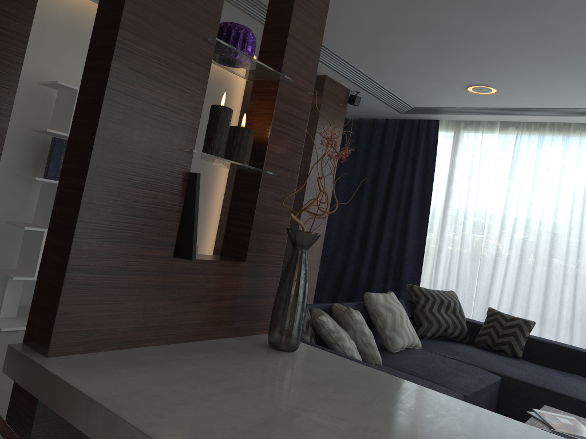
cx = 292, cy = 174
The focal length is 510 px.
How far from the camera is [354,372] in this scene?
1.33 m

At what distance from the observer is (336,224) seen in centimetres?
637

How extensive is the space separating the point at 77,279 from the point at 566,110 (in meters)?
4.66

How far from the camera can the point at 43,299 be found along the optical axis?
1.08 m

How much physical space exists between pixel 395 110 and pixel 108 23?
16.0 ft

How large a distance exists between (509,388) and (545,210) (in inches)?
82.8

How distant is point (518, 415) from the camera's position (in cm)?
355

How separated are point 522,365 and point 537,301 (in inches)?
49.4

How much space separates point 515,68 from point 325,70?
1.66 meters

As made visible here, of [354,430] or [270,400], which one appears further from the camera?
[270,400]

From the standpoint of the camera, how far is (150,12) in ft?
3.79

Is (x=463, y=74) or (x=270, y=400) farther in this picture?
(x=463, y=74)

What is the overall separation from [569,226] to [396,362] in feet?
8.46

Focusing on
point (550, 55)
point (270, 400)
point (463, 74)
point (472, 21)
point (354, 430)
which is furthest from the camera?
point (463, 74)

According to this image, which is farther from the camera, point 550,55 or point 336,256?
point 336,256

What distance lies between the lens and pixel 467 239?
215 inches

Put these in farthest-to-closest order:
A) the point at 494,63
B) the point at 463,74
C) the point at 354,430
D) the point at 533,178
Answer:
the point at 533,178
the point at 463,74
the point at 494,63
the point at 354,430

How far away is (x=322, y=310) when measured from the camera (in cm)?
338

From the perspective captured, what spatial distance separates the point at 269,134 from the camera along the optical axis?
1.52 metres

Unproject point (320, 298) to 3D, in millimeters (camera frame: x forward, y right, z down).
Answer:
(6353, 342, 1563)

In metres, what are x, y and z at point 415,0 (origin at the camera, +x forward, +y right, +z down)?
(3.03, 0.73, -1.05)

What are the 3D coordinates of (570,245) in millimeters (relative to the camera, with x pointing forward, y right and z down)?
(4865, 2674, 685)

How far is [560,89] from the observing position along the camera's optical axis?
13.4ft
